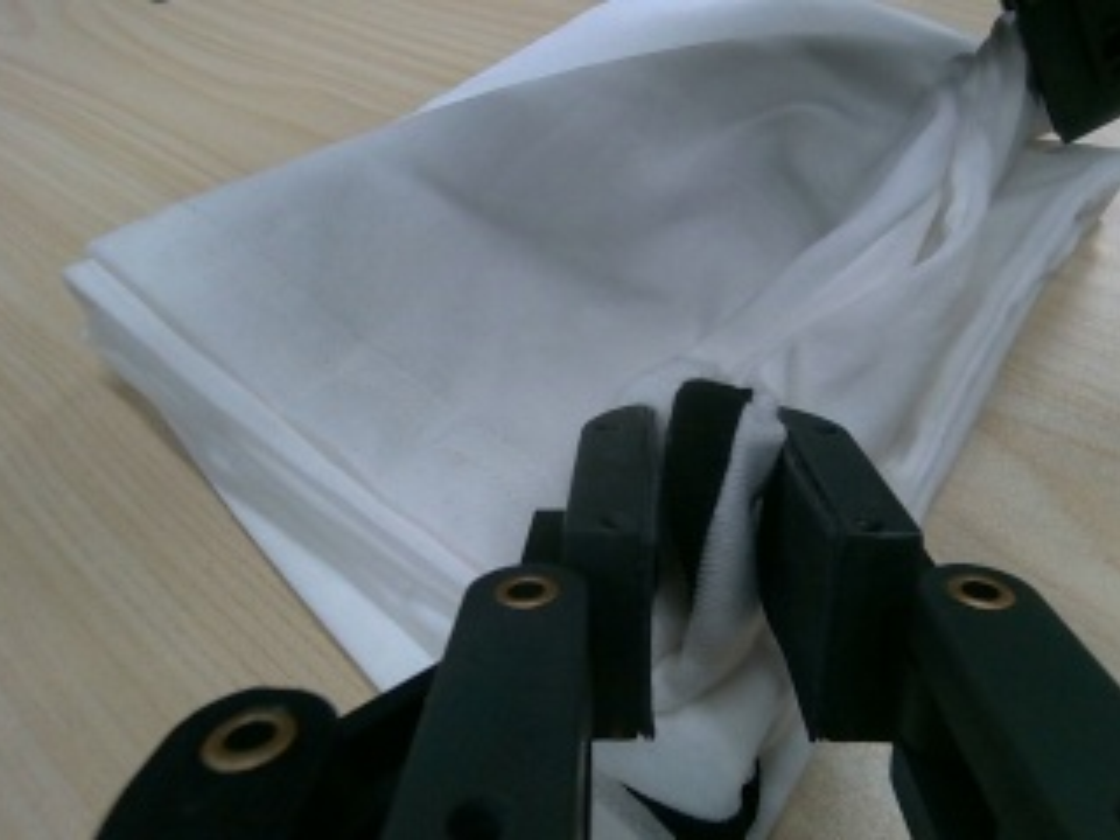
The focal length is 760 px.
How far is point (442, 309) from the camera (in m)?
0.160
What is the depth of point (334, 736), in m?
0.057
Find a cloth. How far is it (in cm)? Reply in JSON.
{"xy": [736, 194], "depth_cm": 17.4}
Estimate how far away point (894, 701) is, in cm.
7.3
